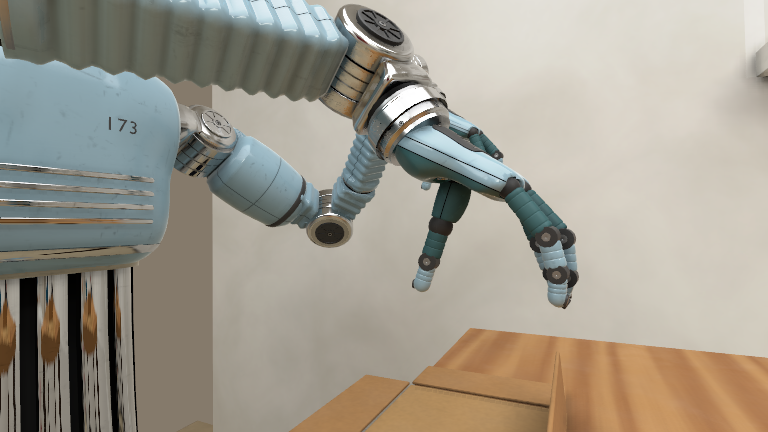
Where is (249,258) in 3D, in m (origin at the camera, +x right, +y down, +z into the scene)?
(-0.547, 0.173, 1.604)

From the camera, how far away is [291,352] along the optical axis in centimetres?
150.5

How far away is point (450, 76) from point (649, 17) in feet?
1.759

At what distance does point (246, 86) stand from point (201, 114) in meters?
0.422

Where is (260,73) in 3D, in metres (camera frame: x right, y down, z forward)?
(-0.082, -0.094, 0.261)

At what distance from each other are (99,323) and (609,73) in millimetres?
1237

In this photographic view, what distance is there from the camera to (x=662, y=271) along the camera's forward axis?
1006 mm

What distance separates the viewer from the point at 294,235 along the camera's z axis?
4.948 ft

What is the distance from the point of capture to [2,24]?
0.180 m

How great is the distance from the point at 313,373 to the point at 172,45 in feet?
4.649

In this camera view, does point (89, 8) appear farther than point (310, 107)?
No

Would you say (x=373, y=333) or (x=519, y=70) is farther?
(x=373, y=333)

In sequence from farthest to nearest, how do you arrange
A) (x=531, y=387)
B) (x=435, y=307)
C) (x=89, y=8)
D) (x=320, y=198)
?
(x=435, y=307)
(x=320, y=198)
(x=531, y=387)
(x=89, y=8)

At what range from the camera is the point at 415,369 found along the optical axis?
50.73 inches

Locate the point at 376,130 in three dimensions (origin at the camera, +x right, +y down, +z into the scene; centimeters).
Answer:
(-0.5, -6.1, 28.3)

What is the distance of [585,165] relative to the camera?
1.085m

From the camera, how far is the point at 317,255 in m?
1.461

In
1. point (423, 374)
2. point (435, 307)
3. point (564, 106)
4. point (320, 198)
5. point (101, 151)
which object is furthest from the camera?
point (435, 307)

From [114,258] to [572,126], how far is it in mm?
1099

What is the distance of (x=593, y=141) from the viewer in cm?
107.8

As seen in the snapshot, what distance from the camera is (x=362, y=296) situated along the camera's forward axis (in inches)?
54.22

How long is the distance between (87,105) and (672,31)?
125.8 cm

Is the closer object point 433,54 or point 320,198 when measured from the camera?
point 320,198
